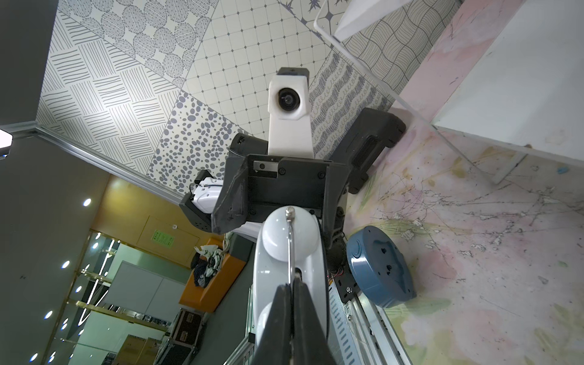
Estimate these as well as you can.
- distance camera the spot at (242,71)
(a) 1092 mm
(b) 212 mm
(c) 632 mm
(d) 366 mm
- (c) 632 mm
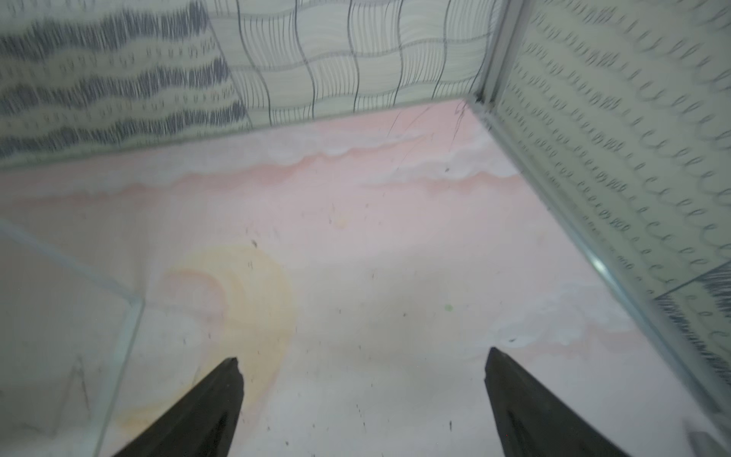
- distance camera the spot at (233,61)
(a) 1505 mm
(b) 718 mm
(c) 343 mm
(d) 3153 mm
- (c) 343 mm
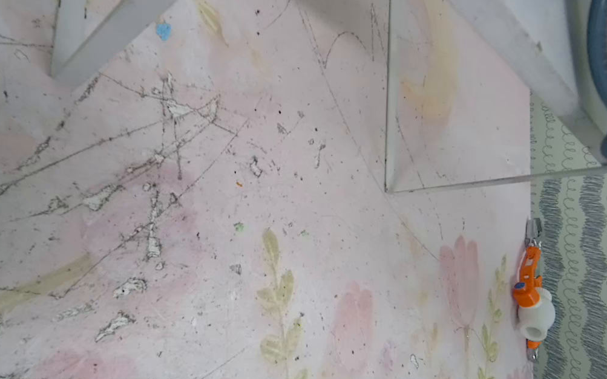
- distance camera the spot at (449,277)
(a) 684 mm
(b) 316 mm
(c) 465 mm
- (c) 465 mm
